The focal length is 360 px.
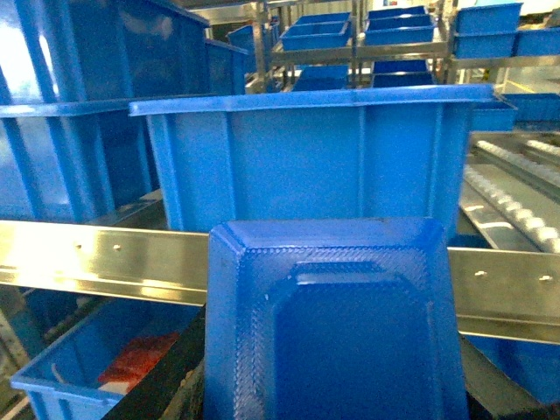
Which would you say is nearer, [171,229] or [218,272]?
[218,272]

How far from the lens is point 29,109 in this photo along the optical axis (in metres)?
0.443

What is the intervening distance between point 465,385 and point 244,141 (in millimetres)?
335

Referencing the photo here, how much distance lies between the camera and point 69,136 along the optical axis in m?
0.464

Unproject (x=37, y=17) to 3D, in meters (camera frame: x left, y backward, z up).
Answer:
(0.311, -0.437, 0.250)

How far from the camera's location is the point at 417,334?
6.3cm

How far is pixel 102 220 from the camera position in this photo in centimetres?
47.1

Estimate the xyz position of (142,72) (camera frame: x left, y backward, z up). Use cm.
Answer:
(25.4, -61.1, 25.6)

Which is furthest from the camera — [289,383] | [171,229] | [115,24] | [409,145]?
[115,24]

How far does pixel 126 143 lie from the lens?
1.717 ft

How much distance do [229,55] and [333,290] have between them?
3.726ft

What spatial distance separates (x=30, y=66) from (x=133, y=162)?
169 millimetres

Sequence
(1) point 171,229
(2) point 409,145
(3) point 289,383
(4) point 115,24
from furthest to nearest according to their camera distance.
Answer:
(4) point 115,24
(1) point 171,229
(2) point 409,145
(3) point 289,383

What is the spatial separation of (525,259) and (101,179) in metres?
0.534

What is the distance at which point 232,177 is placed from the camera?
385 millimetres

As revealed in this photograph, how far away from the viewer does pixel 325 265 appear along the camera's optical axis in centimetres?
6.2

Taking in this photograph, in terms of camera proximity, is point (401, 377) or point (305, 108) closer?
point (401, 377)

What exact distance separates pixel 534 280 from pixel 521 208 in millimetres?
134

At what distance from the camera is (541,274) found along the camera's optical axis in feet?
1.158

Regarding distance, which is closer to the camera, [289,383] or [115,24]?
[289,383]

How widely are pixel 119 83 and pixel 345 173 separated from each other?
409 millimetres

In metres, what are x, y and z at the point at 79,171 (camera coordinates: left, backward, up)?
(0.285, -0.479, 0.064)

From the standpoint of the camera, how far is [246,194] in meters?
0.387
